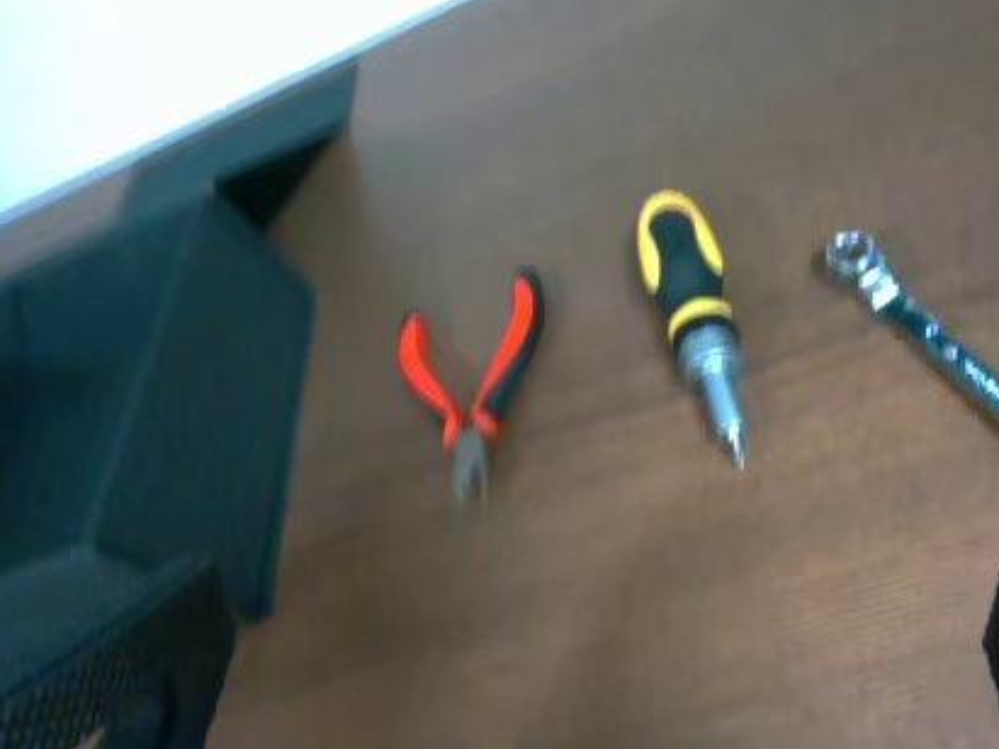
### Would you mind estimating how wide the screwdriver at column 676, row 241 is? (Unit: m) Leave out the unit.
0.024

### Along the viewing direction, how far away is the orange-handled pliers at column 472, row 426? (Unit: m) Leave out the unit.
0.313

